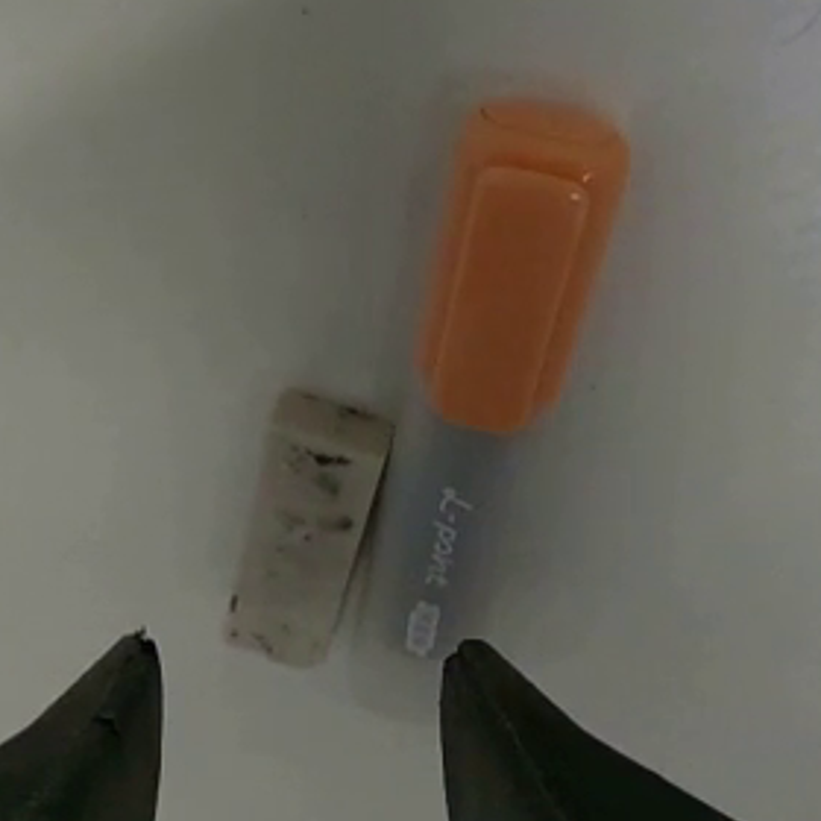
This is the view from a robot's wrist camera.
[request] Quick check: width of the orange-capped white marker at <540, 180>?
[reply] 2.1 cm.
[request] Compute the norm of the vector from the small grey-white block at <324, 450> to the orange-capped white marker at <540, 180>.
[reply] 5.9 cm.
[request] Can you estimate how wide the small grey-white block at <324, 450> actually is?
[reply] 1.9 cm.
